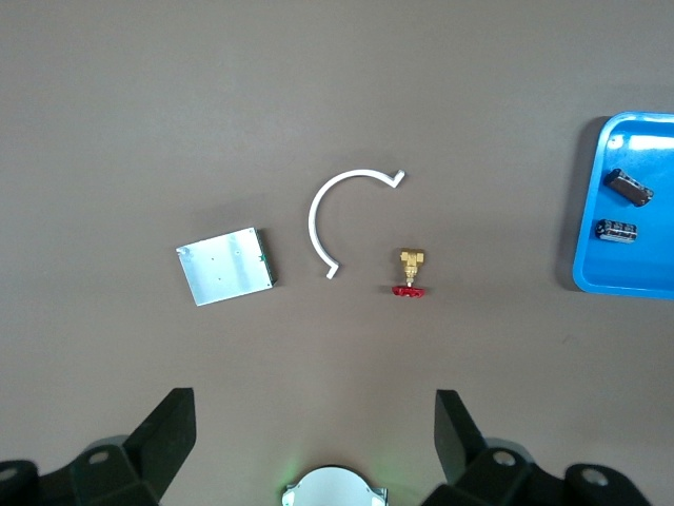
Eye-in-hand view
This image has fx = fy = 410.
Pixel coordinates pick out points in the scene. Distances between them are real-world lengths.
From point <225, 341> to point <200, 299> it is 98 millimeters.
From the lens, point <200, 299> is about 649 millimeters away.
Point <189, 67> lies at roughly 613 millimeters from the camera.
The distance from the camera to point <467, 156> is 617 millimeters.
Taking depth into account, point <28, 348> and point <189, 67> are 571 millimeters apart.
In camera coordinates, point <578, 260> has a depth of 607 millimeters.
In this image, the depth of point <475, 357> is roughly 684 millimeters.
